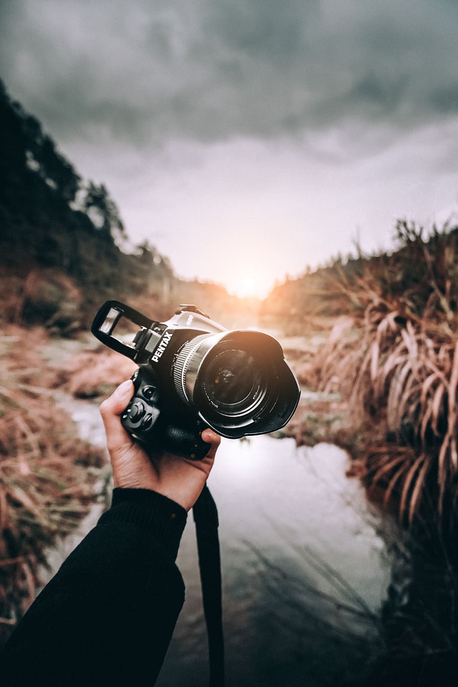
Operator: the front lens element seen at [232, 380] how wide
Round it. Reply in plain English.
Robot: The front lens element seen at [232, 380]: about 6 cm.
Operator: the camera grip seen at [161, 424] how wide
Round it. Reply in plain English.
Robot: The camera grip seen at [161, 424]: about 5 cm.
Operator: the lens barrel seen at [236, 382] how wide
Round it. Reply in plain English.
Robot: The lens barrel seen at [236, 382]: about 9 cm.
